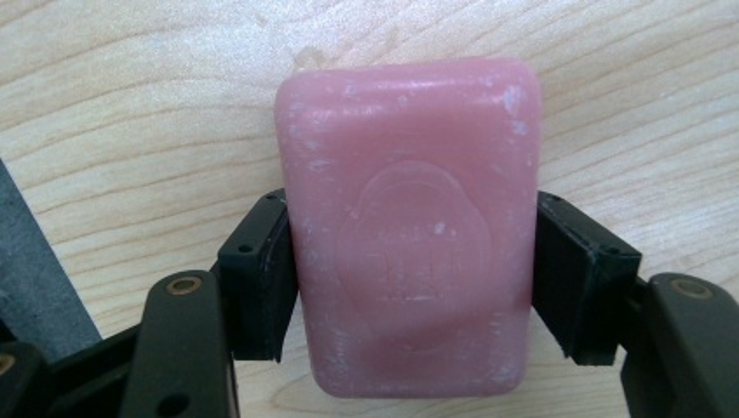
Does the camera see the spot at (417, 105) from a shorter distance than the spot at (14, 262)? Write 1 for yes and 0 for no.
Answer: 1
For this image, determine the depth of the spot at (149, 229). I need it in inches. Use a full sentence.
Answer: The camera is separated from the spot at (149, 229) by 4.5 inches.
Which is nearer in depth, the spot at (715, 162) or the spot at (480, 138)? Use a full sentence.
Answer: Between the spot at (715, 162) and the spot at (480, 138), the one closer to the camera is the spot at (480, 138).
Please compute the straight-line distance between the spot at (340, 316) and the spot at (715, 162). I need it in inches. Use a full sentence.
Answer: The spot at (340, 316) and the spot at (715, 162) sit about 4.1 inches from each other.
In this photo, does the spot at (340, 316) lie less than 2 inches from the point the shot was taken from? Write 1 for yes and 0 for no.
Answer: 0
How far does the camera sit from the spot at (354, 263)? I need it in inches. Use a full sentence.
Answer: Relative to the camera, the spot at (354, 263) sits at a depth of 3.0 inches.
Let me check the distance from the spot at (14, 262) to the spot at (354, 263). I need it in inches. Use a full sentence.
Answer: The direct distance between the spot at (14, 262) and the spot at (354, 263) works out to 43.9 inches.
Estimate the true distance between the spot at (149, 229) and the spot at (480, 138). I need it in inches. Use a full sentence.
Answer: Between the spot at (149, 229) and the spot at (480, 138), the distance is 3.9 inches.
